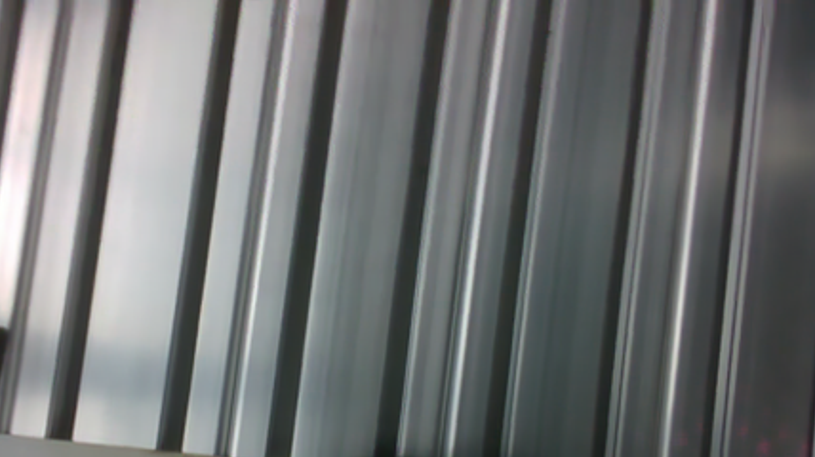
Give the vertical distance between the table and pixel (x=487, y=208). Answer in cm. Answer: 0.0 centimetres.
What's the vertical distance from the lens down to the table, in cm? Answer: 31.8 centimetres.
